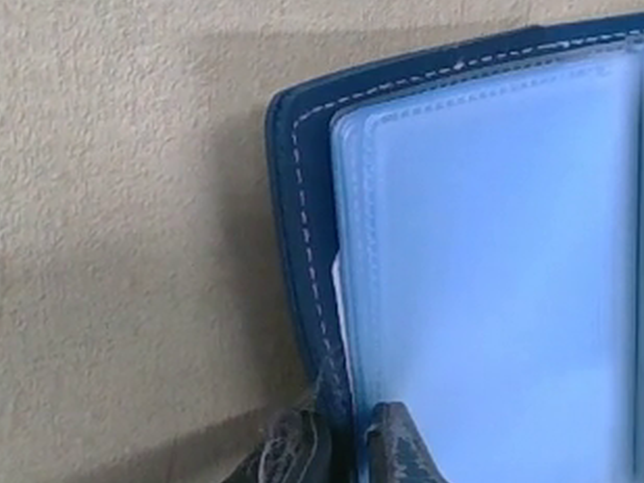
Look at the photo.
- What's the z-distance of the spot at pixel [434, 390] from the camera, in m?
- approx. 0.150 m
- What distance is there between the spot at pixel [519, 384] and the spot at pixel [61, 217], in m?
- approx. 0.083 m
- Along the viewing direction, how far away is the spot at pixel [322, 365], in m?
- approx. 0.139 m
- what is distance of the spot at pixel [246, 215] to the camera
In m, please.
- approx. 0.142 m
